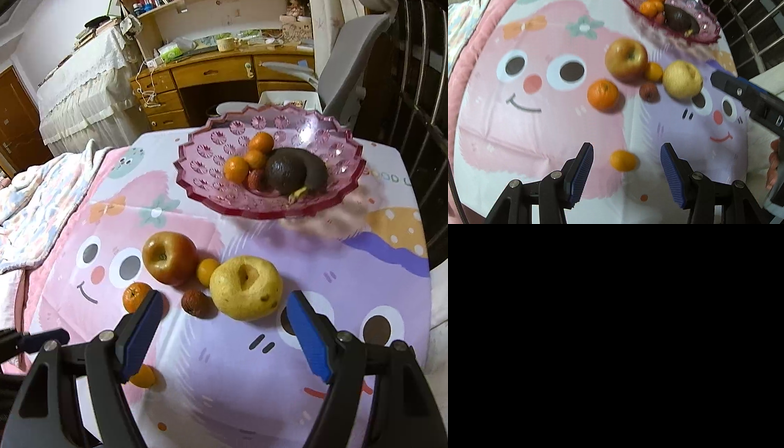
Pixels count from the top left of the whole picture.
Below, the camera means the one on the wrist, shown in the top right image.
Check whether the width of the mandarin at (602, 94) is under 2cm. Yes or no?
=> No.
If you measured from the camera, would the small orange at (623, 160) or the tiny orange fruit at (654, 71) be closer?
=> The small orange.
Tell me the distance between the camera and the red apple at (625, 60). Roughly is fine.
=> 20cm.
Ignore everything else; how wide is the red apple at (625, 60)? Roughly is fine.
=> 6cm.
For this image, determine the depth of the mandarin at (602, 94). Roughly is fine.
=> 19cm.
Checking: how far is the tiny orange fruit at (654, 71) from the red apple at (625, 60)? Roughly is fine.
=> 6cm.
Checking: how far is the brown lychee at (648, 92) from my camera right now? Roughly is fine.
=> 23cm.
